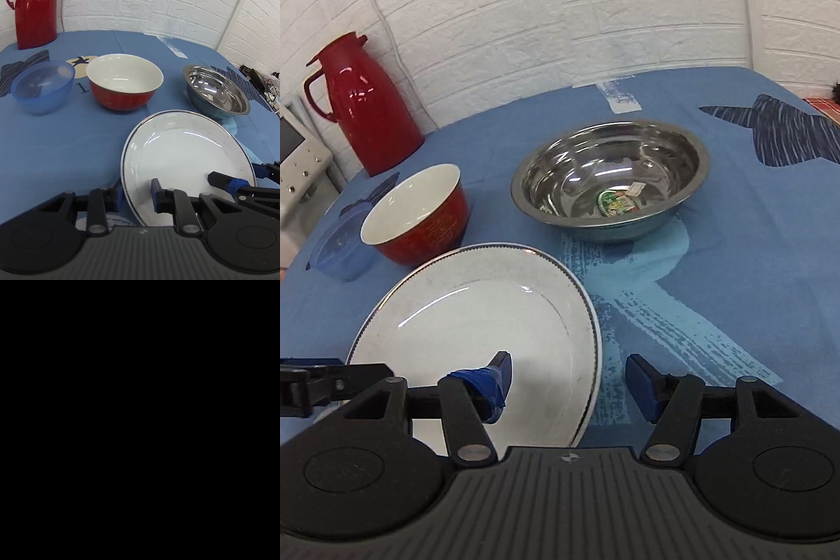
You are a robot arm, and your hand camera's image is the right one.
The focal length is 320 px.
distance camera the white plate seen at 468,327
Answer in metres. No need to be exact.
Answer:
Roughly 0.18 metres.
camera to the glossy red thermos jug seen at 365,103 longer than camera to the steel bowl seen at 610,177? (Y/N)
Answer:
Y.
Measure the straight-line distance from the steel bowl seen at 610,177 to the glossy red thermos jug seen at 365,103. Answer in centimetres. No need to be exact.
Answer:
Roughly 50 centimetres.
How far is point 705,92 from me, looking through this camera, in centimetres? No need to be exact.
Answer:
Roughly 38 centimetres.
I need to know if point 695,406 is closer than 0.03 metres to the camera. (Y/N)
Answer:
N.
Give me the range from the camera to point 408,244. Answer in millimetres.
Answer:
Roughly 237 millimetres.
